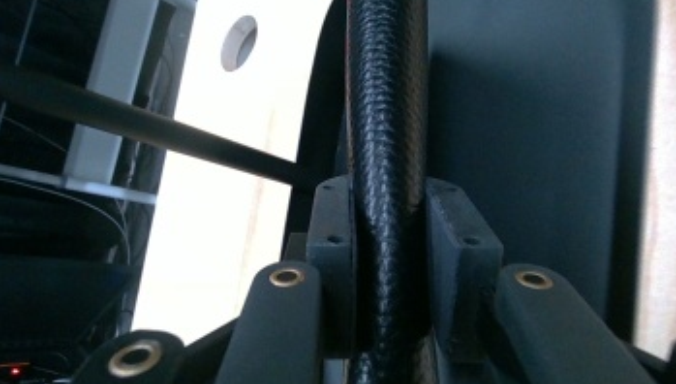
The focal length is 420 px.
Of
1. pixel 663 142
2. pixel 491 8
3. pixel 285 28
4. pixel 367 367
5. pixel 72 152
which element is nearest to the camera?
pixel 367 367

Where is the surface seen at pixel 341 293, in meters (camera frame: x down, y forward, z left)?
(0.019, 0.080, -0.001)

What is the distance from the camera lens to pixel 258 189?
293 millimetres

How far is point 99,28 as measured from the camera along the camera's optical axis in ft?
4.753

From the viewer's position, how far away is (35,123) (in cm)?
141.6

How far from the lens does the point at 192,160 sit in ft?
1.171

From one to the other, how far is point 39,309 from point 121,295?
0.754 feet

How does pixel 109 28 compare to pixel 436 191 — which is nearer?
pixel 436 191

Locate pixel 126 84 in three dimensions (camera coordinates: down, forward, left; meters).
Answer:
(-0.367, 1.438, 0.720)

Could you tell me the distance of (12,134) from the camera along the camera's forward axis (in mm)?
1378

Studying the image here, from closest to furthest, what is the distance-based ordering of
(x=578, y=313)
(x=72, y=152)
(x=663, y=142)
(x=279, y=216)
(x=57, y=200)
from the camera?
(x=578, y=313) < (x=663, y=142) < (x=279, y=216) < (x=72, y=152) < (x=57, y=200)

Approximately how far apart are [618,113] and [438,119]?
7.9 cm

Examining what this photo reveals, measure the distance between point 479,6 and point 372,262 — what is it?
16.9cm

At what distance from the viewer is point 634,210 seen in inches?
5.91

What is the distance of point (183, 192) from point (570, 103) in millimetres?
297

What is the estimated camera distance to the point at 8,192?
1.335 meters

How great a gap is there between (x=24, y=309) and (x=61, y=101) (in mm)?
1512

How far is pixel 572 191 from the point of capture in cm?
16.4

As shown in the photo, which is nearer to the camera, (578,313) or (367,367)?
(578,313)

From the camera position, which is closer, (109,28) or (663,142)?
(663,142)

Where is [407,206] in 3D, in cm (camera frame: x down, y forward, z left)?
(0.3, 9.4, -1.6)

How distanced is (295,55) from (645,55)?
207 millimetres

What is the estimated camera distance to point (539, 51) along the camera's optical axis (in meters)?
0.184
